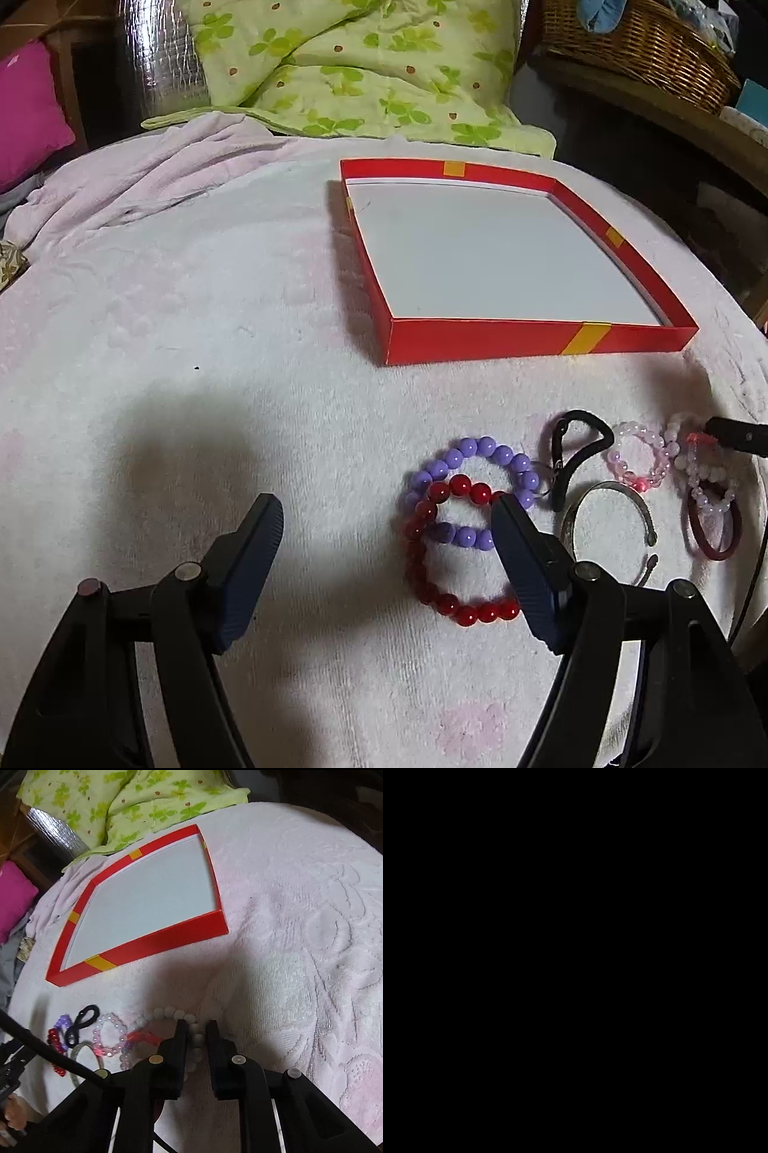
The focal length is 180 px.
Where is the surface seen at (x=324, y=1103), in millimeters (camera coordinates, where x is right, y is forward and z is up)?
(52, 39, -53)

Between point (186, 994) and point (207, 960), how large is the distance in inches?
1.32

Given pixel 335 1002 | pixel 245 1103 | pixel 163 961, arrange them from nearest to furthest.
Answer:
pixel 245 1103 < pixel 335 1002 < pixel 163 961

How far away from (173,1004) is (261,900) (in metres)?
0.131

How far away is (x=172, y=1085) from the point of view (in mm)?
65

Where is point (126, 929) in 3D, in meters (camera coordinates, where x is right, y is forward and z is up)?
(-0.081, 0.214, 0.041)

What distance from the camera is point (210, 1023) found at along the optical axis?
0.113 meters

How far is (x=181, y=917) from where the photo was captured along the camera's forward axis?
18.6 centimetres

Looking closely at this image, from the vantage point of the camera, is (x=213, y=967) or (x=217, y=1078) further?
(x=213, y=967)

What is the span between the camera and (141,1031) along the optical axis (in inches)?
5.50

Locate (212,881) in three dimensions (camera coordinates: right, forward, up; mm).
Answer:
(24, 198, 94)

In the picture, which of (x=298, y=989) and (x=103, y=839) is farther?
(x=103, y=839)

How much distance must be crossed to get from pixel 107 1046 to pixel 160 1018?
0.068 m

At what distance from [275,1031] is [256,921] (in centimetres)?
9.5

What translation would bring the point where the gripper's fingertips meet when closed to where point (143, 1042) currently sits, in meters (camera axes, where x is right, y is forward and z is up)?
(-0.041, 0.003, -0.015)

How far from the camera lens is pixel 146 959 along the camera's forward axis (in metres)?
0.179

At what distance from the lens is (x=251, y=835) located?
0.790ft

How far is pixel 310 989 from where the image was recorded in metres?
0.107

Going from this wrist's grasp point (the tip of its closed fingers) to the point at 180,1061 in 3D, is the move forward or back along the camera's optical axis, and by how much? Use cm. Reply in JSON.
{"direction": "back", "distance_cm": 4.9}

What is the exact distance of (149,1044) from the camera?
12.5 cm

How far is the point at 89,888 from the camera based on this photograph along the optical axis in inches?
13.39

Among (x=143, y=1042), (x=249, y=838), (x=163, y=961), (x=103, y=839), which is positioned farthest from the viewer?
(x=103, y=839)

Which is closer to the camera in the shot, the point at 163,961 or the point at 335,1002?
the point at 335,1002

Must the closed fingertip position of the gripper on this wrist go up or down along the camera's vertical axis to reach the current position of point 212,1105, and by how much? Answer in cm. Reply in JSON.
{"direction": "down", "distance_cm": 5.0}

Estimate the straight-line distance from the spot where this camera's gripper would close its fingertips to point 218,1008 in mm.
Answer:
22

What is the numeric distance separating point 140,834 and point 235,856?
0.462 m

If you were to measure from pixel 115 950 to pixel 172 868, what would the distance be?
0.520ft
